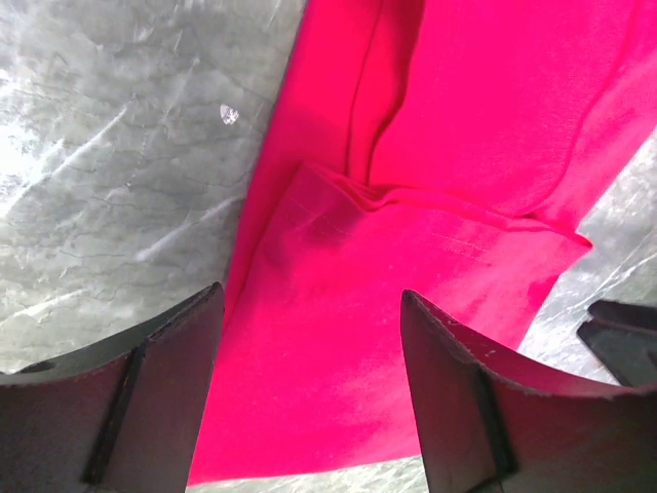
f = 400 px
TCP to the red cloth located at [446, 139] along tool axis (centimeters)	7.0
fingertip-to-red cloth located at [446, 139] lateral offset (centimeters; count left as positive)	-5.8
